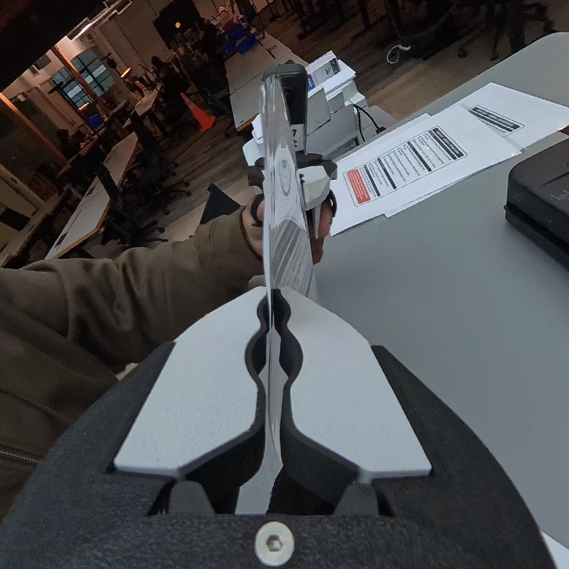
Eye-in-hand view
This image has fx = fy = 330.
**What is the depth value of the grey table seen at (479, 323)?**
Approximately 34.7 centimetres

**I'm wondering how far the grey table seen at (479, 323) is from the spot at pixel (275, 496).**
Approximately 27.4 centimetres

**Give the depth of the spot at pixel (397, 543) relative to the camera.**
Approximately 4.7 centimetres

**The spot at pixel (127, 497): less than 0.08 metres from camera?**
Yes

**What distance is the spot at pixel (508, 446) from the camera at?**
Approximately 26.6 centimetres

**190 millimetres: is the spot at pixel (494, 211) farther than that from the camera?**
Yes

